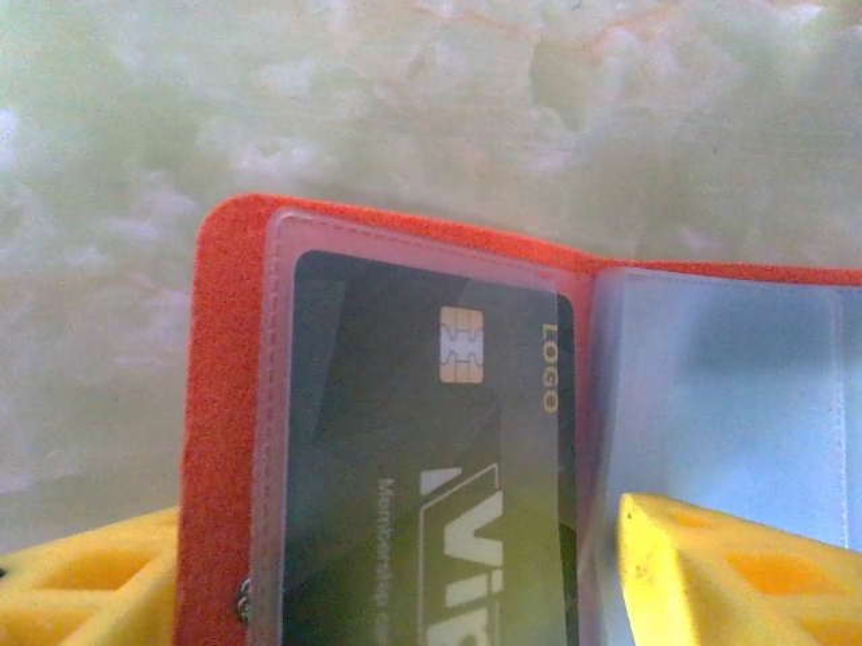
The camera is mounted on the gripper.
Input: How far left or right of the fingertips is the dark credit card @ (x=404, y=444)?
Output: Seen from the wrist camera, the dark credit card @ (x=404, y=444) is offset from the fingertips by 0.2 in left.
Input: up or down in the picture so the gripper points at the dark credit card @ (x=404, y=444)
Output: To aim directly at the dark credit card @ (x=404, y=444), the end effector must shift, in its own camera frame, up.
